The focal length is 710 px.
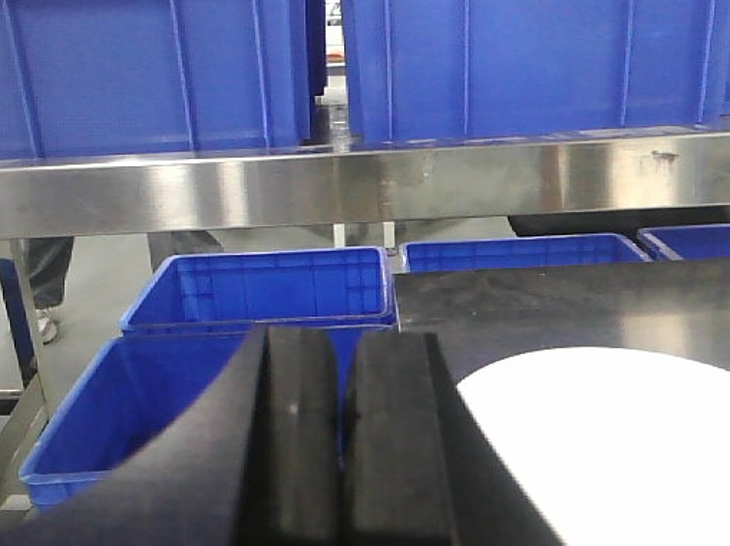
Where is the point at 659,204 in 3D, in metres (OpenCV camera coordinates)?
(0.240, -0.057, 0.596)

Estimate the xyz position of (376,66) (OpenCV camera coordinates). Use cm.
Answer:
(1.0, -17.9, 60.4)

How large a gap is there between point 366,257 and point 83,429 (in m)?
0.715

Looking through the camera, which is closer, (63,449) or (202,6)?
(202,6)

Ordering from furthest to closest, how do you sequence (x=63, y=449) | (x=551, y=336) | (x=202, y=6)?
1. (x=63, y=449)
2. (x=202, y=6)
3. (x=551, y=336)

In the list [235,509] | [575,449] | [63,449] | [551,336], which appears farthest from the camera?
[63,449]

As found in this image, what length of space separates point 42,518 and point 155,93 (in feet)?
1.907

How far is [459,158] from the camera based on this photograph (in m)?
0.578

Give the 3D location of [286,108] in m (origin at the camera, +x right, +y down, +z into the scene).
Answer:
(-0.068, -0.143, 0.603)

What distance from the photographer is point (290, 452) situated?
0.089 meters

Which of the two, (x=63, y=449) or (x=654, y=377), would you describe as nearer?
(x=654, y=377)

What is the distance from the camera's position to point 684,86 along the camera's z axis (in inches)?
24.17

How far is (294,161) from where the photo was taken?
57.8cm

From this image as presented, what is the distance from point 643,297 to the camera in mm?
545

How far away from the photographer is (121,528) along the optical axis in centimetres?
6.3

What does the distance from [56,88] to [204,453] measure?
0.599 m

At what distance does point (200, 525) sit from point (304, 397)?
36 mm

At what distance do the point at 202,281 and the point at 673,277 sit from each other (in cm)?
116.7

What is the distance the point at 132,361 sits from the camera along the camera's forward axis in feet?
3.932

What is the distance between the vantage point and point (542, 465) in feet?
1.106

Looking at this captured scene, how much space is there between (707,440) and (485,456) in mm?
307

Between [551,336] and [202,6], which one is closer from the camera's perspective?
[551,336]

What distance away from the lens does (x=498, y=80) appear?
1.998 ft
